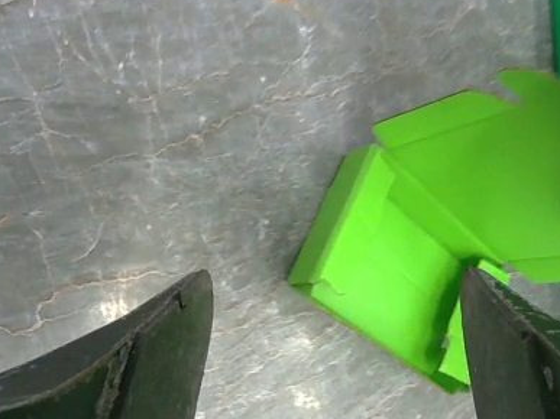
[request] What is the distance between the camera and the point at (19, 57)? Tell me briefly.
[reply] About 0.227 m from the camera.
[request] Estimate how far from the lens the point at (48, 85) is. Answer in a sentence.
[reply] I'd say 0.232 m.
[request] How far off is the point at (444, 36) from whoever took this picture? Answer in a sentence.
[reply] The camera is 0.356 m from the point at (444, 36).
[request] The point at (547, 302) or the point at (388, 220), which one's closer? Answer in a sentence.
[reply] Pretty sure it's the point at (388, 220).
[request] From where this photo was taken, how far away is the point at (436, 353)? Tell me briefly.
[reply] Somewhere near 0.336 m.
[request] Estimate depth: the point at (469, 133). Answer in a sentence.
[reply] I'd say 0.254 m.
[request] What distance is there between the point at (469, 133) and the point at (48, 85)? Answer in a sentence.
[reply] It comes to 0.179 m.
